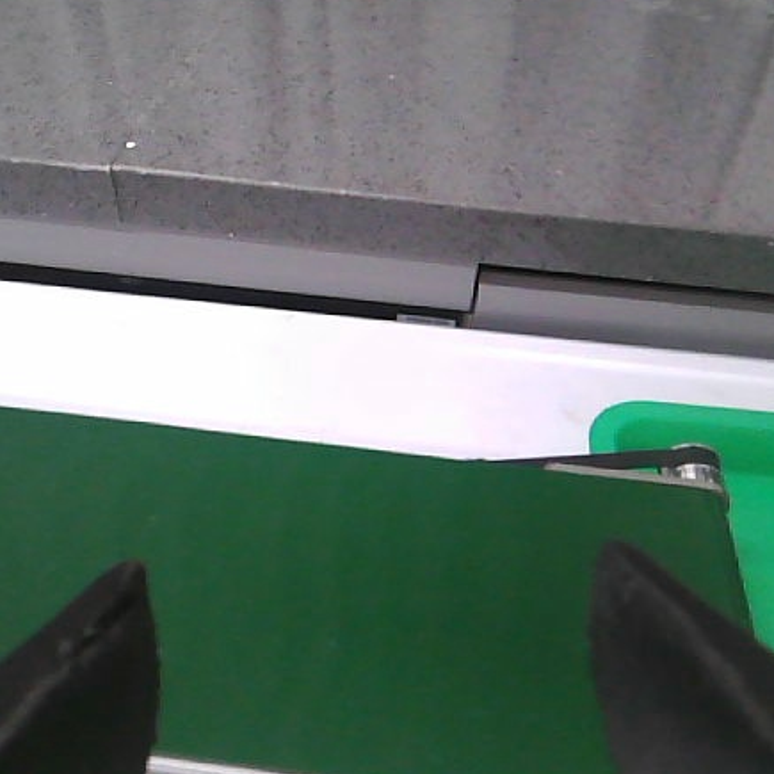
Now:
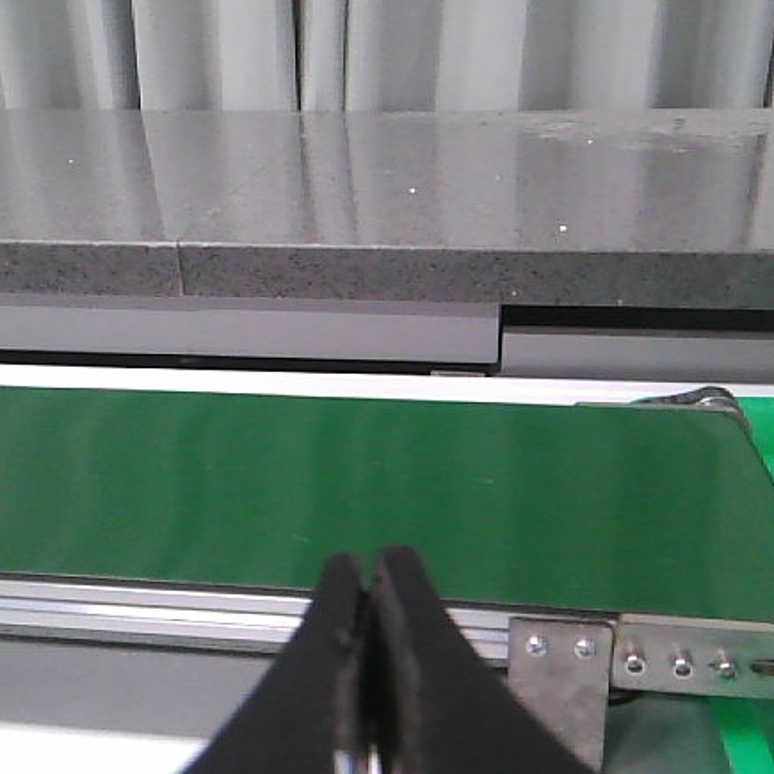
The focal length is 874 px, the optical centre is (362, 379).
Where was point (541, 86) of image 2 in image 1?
out of view
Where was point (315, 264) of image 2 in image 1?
[273, 203]
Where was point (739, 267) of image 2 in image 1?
[748, 249]
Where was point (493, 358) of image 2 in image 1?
[466, 306]
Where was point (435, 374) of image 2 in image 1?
[401, 319]
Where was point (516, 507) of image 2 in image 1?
[473, 642]
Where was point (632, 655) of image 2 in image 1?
out of view
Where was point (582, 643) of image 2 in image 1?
out of view
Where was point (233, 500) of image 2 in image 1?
[166, 614]
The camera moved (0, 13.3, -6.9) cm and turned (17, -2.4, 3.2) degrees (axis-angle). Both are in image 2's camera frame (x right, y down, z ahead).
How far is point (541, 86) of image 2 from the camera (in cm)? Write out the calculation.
Match in image 1: out of view, so can't triangulate
Depth: about 117.5 cm
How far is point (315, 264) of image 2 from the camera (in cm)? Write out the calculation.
Match in image 1: (273, 203)
Lens distortion: small
Corrected for the turn = (273, 203) rotated by (-17, 2.4, -3.2) degrees = (309, 469)
Parallax in y = 469 - 264 = 205 px
Pixels from centre = 469 - 379 = 90 px
Depth = (focal length * move down - pixels from centre * move ahead) / parallax = (874 * 13.3 - 90 * (-6.9)) / 205 = (11624.2 - (-621)) / 205 = 12245.2 / 205 = 59.7 cm
